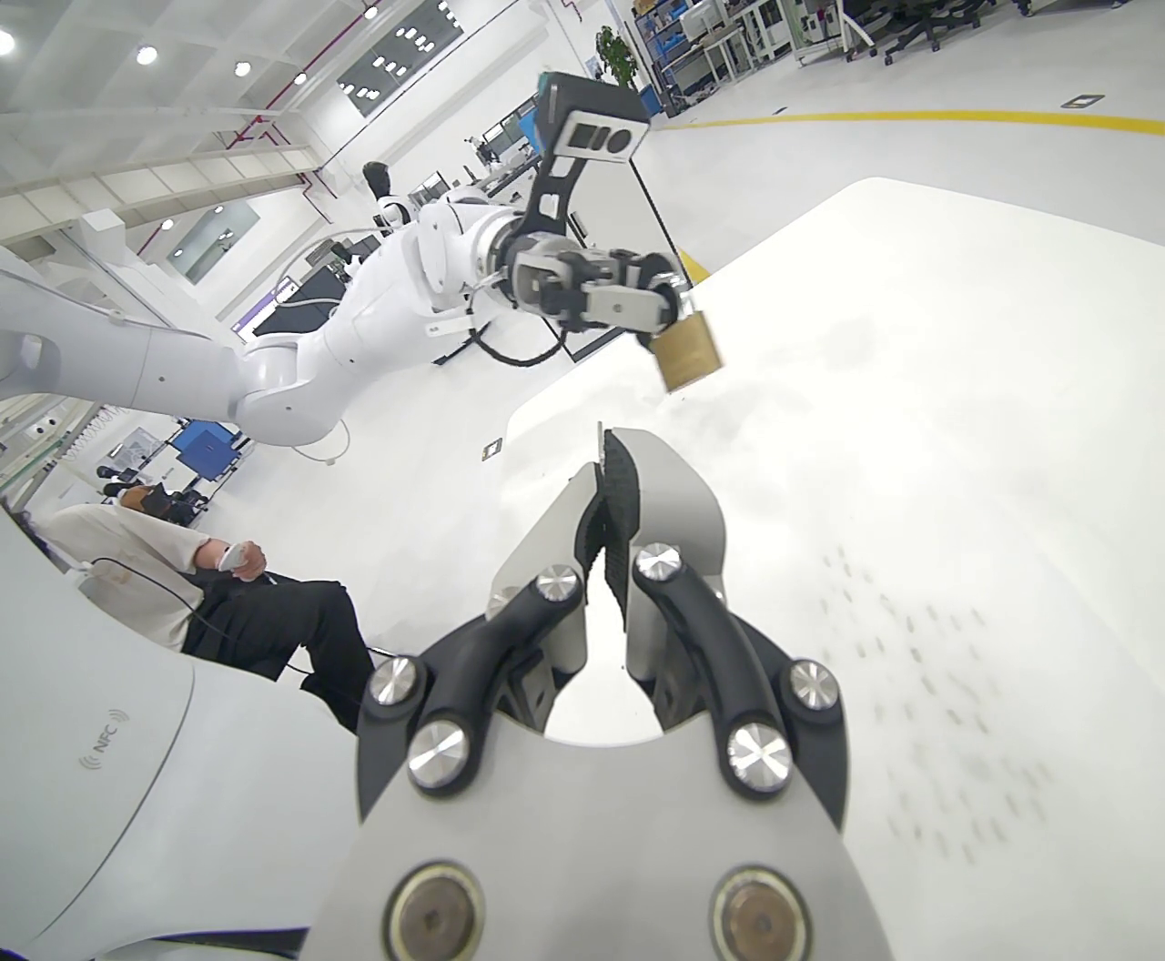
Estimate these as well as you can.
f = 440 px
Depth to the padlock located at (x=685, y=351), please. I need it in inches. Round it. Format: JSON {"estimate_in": 10}
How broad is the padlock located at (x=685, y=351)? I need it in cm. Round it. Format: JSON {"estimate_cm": 3}
